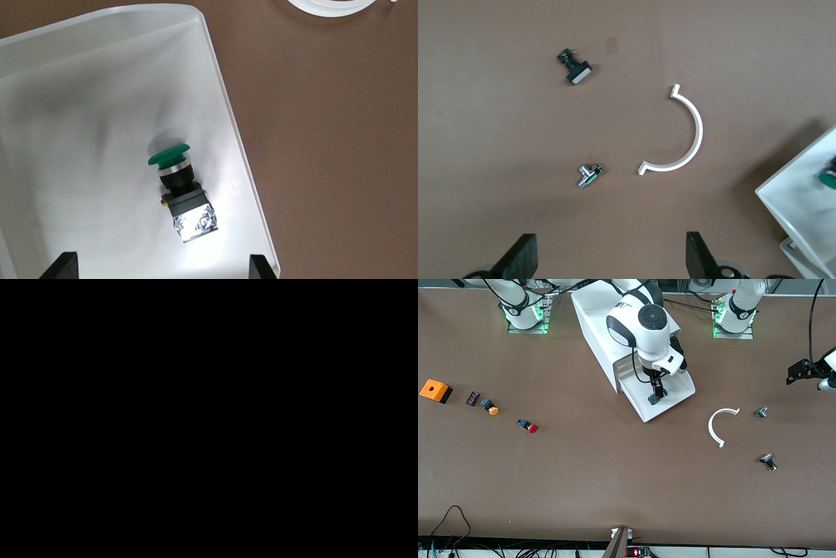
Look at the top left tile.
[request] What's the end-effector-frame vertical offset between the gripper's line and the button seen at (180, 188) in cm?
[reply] up 2.1 cm
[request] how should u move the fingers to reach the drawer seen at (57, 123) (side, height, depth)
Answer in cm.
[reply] left 10.8 cm, up 7.6 cm and forward 11.7 cm
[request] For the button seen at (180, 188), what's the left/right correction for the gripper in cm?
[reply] right 0.7 cm
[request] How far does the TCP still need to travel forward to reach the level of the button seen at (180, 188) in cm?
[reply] 9.0 cm
